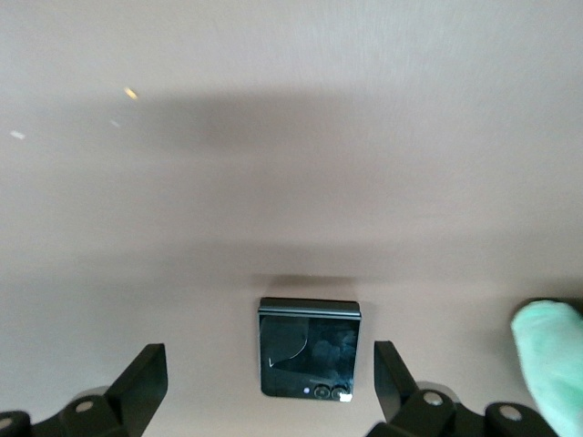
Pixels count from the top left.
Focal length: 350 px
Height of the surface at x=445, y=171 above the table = 0.0cm.
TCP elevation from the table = 7.9cm.
